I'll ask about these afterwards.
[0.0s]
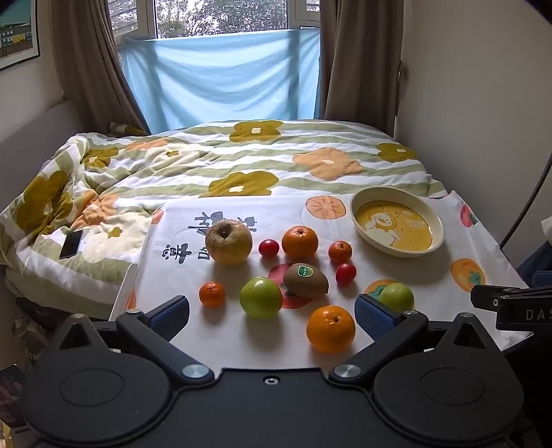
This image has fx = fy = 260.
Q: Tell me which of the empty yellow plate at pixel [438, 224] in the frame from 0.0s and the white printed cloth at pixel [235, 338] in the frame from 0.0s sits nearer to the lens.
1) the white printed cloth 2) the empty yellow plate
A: 1
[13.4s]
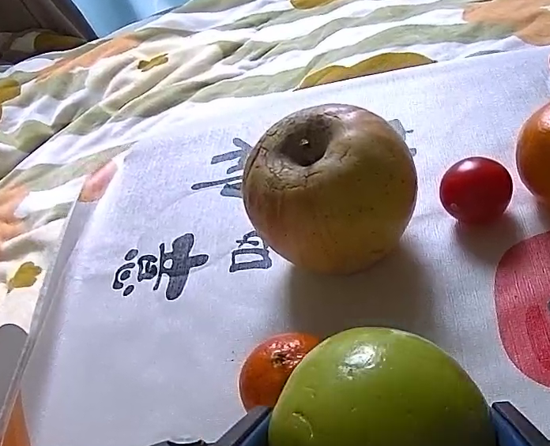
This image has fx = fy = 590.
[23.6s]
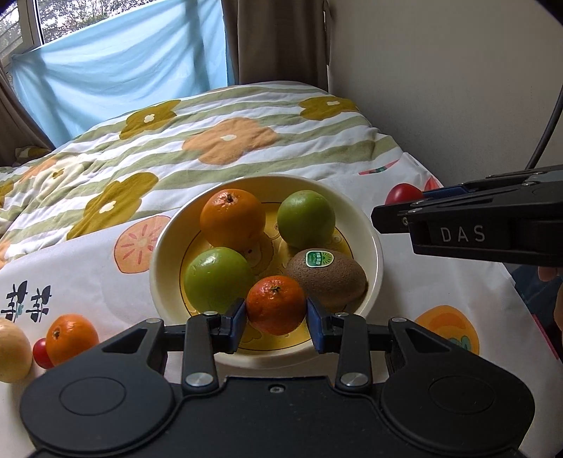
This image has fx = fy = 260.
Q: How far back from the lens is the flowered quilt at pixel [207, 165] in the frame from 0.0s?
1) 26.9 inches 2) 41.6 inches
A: 2
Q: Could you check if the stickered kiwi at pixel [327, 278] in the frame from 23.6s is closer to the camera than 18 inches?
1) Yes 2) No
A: 1
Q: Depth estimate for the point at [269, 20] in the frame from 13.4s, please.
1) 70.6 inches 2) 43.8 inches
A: 2
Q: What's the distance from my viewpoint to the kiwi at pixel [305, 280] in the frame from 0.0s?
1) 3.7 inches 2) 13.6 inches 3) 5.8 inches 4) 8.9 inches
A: 2
